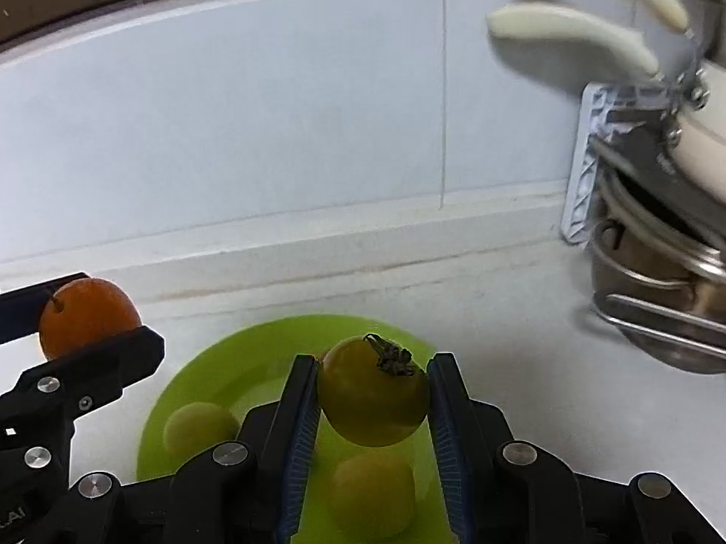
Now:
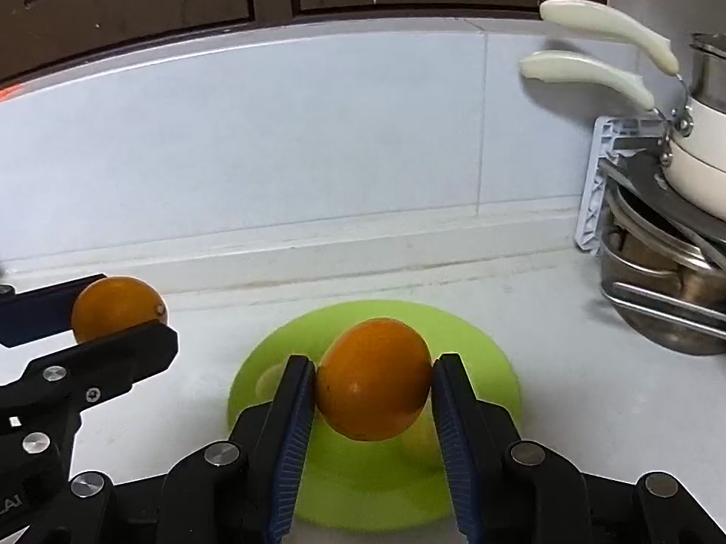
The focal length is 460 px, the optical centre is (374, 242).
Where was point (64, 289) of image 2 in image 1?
moved
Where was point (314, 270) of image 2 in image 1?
[251, 275]
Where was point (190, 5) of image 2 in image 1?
out of view
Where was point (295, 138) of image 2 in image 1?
[216, 124]
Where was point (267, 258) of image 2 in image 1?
[197, 264]
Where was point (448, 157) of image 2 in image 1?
[404, 138]
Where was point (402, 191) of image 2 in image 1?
[349, 180]
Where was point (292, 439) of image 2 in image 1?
on the gripper
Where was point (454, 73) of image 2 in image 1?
[405, 34]
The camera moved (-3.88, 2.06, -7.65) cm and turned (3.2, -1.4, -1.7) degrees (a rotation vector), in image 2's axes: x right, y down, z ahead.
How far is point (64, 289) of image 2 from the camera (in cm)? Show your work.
In image 1: it moved, so can't triangulate
Estimated depth ≈ 14.4 cm
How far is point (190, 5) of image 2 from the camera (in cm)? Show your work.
In image 1: out of view, so can't triangulate
Estimated depth ≈ 39.6 cm
